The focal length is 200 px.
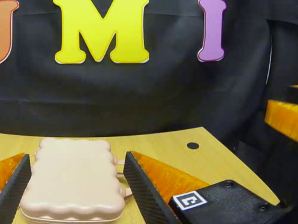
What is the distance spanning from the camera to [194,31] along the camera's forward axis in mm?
693

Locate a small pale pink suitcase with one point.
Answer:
(74, 182)

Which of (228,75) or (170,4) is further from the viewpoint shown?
(228,75)

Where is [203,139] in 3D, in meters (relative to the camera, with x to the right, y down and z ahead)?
(0.251, 0.146, 0.831)

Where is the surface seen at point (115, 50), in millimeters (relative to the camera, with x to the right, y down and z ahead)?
(-112, -245, 626)

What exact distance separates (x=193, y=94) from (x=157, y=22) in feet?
1.210

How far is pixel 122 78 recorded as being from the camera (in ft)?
2.223

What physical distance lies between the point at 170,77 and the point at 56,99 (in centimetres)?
45.1

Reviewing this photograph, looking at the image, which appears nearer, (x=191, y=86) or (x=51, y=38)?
(x=51, y=38)

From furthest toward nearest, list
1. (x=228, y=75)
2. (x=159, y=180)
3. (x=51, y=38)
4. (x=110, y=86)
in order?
(x=228, y=75), (x=110, y=86), (x=51, y=38), (x=159, y=180)

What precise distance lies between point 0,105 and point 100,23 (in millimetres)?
533

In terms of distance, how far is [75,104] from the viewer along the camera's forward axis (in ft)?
2.190

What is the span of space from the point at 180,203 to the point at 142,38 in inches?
25.76

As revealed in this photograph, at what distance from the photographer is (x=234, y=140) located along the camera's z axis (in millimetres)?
1007

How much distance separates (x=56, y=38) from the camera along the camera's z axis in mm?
544

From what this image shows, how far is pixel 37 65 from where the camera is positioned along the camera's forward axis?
560 millimetres

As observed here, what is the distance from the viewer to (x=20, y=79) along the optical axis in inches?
22.05

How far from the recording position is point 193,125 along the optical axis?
2.921 feet
